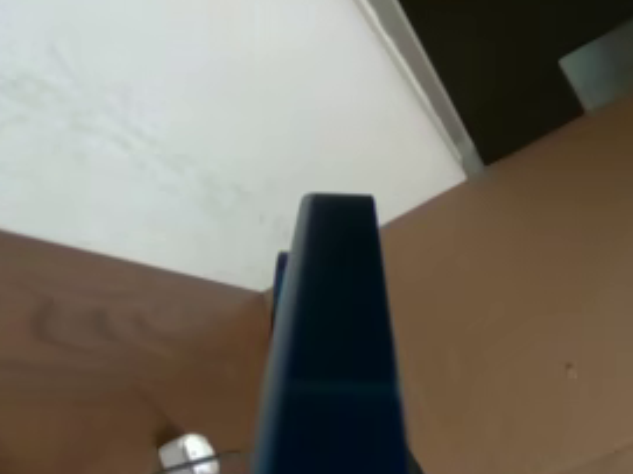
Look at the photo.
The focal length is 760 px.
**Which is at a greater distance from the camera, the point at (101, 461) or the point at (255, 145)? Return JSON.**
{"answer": "point at (255, 145)"}

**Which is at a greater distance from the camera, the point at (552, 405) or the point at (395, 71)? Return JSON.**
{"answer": "point at (552, 405)"}

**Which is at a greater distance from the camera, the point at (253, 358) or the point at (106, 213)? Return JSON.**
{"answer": "point at (253, 358)"}

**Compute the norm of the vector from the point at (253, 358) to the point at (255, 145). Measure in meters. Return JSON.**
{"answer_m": 0.397}

